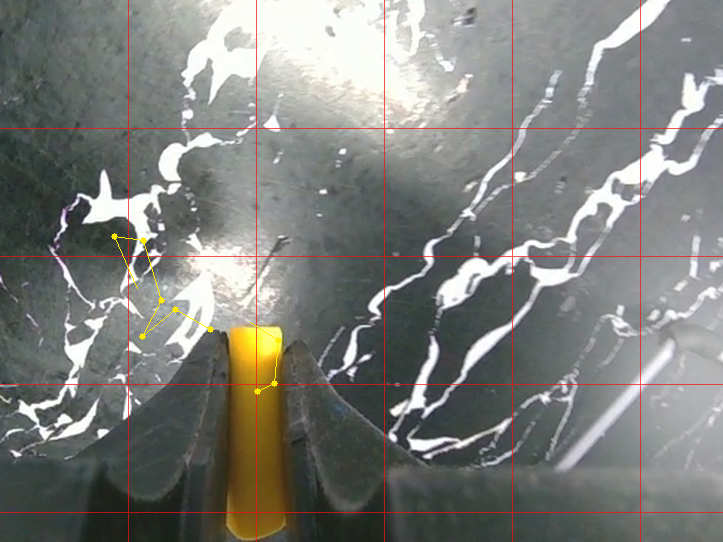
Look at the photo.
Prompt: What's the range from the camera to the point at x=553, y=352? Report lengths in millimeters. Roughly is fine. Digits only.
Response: 247

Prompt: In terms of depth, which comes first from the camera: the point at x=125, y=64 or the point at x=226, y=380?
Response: point at x=226, y=380

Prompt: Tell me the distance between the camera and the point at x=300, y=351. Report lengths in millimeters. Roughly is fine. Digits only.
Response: 133

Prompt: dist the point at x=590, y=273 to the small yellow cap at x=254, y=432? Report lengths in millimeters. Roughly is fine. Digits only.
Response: 156

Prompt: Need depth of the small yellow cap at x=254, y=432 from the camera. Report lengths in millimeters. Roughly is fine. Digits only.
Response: 122

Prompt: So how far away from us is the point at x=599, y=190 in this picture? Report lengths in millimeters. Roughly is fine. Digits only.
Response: 225

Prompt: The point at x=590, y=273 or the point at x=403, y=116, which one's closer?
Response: point at x=403, y=116

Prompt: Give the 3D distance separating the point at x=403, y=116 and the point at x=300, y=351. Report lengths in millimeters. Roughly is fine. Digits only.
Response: 83

